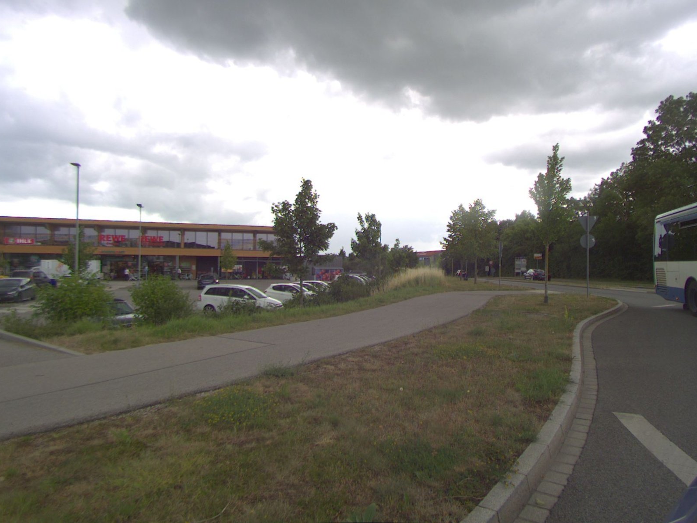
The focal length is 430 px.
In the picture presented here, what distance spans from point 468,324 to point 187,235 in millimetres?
65611

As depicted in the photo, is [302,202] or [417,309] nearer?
[417,309]

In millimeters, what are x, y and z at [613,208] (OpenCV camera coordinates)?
(30681, -5840, 48657)

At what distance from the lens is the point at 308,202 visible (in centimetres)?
1887

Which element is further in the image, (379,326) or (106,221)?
(106,221)

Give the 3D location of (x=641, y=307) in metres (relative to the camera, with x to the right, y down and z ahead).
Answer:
(9.45, 1.42, 13.56)

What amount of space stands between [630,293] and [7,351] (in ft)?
74.7

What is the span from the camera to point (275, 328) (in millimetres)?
9038

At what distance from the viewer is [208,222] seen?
6675cm

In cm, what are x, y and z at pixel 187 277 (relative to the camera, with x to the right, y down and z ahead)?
(-2303, 216, 6318)

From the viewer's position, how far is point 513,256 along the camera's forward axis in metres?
77.4

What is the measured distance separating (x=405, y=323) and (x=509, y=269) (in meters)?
74.4

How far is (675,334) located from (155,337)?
10.0 metres

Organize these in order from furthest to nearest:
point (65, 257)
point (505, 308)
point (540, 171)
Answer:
point (65, 257)
point (540, 171)
point (505, 308)

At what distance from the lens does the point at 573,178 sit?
1417 centimetres

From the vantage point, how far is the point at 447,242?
3731cm

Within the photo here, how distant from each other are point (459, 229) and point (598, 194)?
32.2 m

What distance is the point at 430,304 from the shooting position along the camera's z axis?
1406 cm

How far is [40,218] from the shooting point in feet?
200

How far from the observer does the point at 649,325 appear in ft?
30.9

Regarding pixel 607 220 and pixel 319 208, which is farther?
pixel 607 220

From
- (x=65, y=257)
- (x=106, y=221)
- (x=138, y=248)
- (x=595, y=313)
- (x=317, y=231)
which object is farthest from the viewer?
(x=106, y=221)

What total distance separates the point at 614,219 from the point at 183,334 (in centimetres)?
4674
